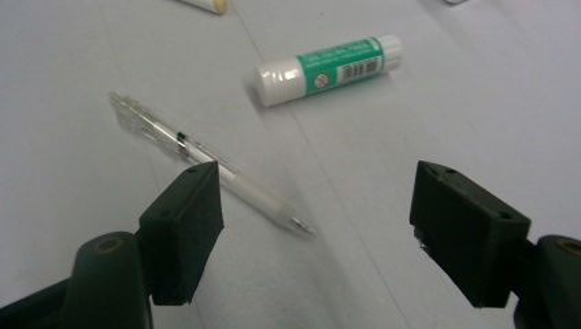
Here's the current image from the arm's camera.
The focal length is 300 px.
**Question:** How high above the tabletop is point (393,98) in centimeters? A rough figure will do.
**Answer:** around 0cm

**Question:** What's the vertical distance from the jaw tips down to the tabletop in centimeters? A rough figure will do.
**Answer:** around 6cm

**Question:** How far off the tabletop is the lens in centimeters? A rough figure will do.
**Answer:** around 17cm

